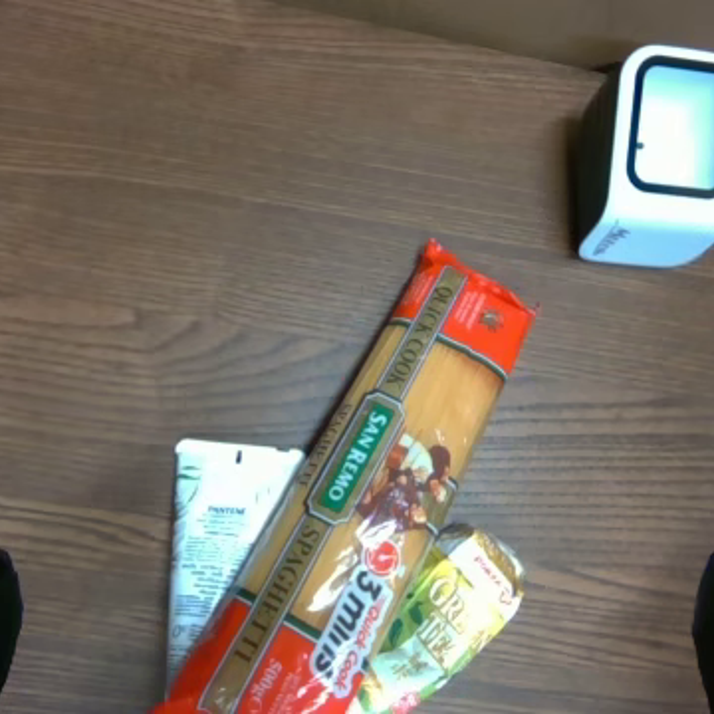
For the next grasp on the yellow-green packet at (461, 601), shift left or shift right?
My answer: right.
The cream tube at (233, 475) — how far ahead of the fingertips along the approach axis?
0.233 m along the approach axis.
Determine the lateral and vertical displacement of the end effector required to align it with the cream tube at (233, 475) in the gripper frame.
Aligning the claw with the cream tube at (233, 475) in the gripper's frame takes 0.067 m left and 0.152 m down.
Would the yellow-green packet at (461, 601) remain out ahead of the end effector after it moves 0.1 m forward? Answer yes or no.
Yes.
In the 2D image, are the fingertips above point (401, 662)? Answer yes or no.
Yes.
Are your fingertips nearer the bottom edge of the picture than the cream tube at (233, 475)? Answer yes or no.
Yes.
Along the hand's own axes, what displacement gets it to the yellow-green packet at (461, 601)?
Go 0.060 m right, 0.194 m down and 0.179 m forward.
